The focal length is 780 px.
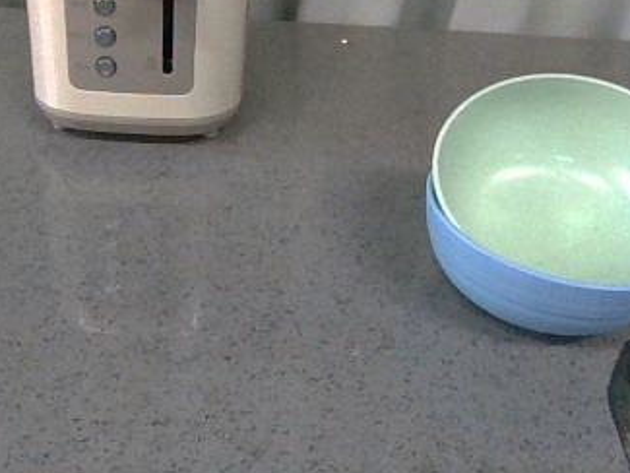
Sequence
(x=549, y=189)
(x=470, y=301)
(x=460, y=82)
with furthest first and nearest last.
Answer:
(x=460, y=82) > (x=549, y=189) > (x=470, y=301)

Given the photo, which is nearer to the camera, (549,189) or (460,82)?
(549,189)

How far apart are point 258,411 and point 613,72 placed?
1.799 ft

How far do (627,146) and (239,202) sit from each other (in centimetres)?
22.3

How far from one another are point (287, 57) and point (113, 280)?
362 millimetres

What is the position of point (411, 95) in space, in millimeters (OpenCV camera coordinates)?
(79, -118, 659)

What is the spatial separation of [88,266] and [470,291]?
20.1 cm

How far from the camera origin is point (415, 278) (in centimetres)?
44.4

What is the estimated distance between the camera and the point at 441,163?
0.411m

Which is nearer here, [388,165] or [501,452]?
[501,452]

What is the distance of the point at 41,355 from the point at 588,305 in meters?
0.254

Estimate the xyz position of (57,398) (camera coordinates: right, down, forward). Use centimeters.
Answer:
(-11.6, 7.3, 33.8)

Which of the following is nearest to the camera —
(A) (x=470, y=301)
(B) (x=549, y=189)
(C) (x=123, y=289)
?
(C) (x=123, y=289)

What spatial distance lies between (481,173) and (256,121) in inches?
7.75

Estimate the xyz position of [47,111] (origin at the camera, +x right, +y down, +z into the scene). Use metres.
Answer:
(-0.186, -0.087, 0.517)

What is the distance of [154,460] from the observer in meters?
0.320

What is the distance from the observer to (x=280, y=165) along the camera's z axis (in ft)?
1.748

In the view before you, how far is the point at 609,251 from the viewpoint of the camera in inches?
17.43

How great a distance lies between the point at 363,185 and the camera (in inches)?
20.66

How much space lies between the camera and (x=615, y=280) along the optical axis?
425 millimetres

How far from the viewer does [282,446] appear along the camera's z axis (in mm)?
335

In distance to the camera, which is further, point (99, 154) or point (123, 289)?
point (99, 154)

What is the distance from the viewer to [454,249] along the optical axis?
380 millimetres
